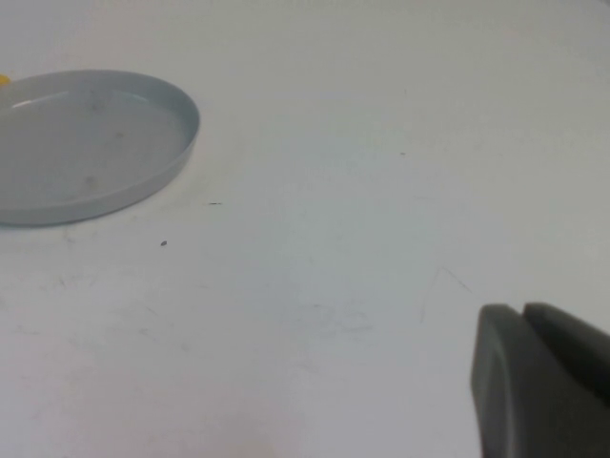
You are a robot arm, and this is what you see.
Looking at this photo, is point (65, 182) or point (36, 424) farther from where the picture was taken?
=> Point (65, 182) is more distant.
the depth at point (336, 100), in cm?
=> That's 50.3 cm.
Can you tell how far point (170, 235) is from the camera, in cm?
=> Its depth is about 35.9 cm.
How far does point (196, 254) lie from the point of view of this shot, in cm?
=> Maybe 34.7 cm.
